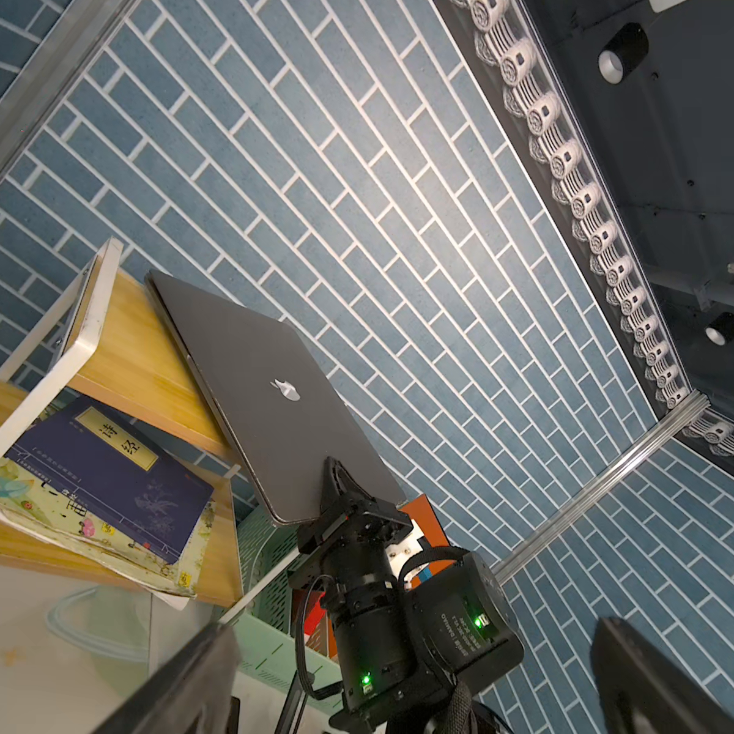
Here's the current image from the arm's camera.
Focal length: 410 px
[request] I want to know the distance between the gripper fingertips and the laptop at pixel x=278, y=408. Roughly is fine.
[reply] 33 centimetres.
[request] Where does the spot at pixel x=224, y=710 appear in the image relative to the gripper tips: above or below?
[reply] Below.
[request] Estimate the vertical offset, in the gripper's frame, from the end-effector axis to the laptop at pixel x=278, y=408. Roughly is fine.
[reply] Down by 10 centimetres.
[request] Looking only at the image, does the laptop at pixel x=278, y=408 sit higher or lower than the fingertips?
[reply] Higher.
